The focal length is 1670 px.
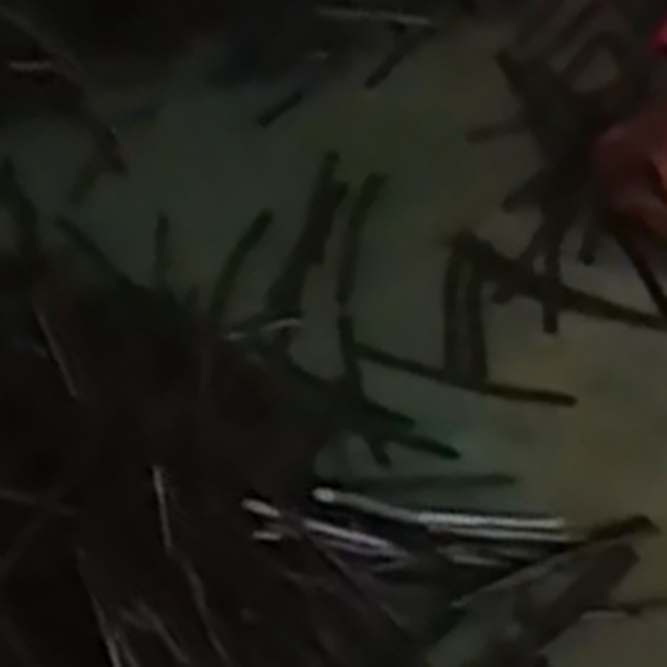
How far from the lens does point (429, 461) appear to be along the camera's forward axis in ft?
2.168

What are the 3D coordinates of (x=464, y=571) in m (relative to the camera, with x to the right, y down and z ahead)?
(0.048, 0.087, 0.611)

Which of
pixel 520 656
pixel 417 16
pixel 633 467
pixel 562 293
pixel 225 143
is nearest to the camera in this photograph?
pixel 520 656

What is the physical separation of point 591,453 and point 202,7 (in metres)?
0.354

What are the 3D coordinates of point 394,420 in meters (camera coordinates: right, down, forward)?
(0.025, 0.036, 0.682)

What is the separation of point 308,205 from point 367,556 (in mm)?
222

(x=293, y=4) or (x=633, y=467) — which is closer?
(x=633, y=467)

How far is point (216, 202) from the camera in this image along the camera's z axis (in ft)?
2.559

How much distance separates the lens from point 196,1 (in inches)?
34.99

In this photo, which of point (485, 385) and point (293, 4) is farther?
point (293, 4)

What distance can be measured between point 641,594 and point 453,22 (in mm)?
411

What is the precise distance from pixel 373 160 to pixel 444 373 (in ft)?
0.452

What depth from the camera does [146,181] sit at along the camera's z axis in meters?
0.815

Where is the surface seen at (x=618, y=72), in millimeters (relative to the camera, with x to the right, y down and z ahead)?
(147, -134, 872)

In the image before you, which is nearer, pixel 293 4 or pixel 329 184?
pixel 329 184

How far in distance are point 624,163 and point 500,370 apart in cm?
12.3

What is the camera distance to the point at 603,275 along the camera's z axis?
29.26 inches

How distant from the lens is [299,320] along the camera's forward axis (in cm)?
72.4

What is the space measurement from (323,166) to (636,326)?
172 millimetres

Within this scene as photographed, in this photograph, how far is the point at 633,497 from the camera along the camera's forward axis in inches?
25.62

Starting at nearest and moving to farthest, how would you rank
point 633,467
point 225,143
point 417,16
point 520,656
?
1. point 520,656
2. point 633,467
3. point 225,143
4. point 417,16

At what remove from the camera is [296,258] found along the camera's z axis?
753mm

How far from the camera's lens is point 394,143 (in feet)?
2.666
